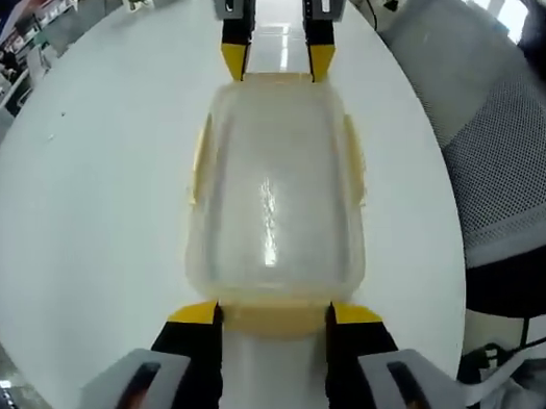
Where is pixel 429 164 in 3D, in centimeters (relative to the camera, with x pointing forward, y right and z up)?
(18.6, 16.4, 4.1)

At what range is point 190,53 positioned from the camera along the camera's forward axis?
0.277 m

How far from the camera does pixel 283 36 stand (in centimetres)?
28.2

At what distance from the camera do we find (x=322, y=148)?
162mm

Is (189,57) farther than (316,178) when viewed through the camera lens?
Yes

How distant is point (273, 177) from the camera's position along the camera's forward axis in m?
0.153

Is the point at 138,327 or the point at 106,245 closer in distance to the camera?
the point at 138,327

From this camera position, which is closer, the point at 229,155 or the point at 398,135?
the point at 229,155

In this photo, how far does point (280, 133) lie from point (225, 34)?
101 millimetres

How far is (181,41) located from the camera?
0.990 ft

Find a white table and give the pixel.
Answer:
[93, 209]

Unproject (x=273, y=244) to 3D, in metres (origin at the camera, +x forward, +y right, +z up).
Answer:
(0.134, 0.000, -0.024)

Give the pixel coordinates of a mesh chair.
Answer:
(510, 177)

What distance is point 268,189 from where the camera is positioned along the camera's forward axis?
5.87 inches

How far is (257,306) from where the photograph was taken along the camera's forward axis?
0.113m

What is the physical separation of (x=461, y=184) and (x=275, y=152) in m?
0.215

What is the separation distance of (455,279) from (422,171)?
4.48 inches

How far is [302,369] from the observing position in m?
0.131

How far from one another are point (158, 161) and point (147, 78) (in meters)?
0.184

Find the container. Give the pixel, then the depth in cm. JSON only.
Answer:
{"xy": [275, 202], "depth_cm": 14.5}
